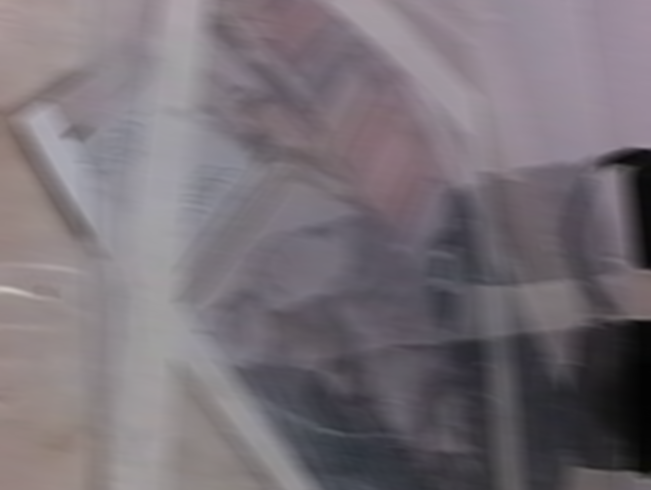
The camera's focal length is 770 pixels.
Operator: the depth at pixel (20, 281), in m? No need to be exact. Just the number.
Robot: 0.22
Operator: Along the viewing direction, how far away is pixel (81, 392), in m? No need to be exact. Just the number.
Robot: 0.23
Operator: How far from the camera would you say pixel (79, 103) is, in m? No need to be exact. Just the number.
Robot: 0.26
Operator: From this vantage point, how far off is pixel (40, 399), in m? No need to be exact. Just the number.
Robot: 0.22
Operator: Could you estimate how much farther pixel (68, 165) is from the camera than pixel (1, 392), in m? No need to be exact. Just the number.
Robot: 0.04
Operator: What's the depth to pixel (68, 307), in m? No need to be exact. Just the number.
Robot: 0.23
